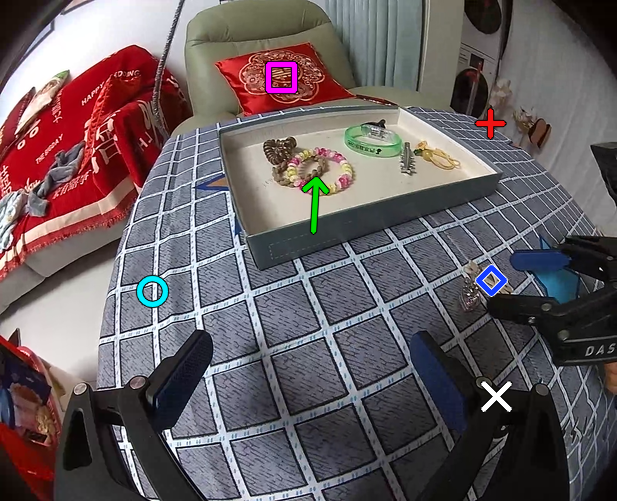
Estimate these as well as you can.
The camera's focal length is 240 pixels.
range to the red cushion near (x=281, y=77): 649 millimetres.
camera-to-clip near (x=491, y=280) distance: 154 millimetres.
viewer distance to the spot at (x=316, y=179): 224 millimetres.
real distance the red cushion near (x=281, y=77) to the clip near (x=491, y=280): 873 millimetres.
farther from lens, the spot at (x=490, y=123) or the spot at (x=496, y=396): The spot at (x=490, y=123).
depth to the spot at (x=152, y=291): 160 millimetres.
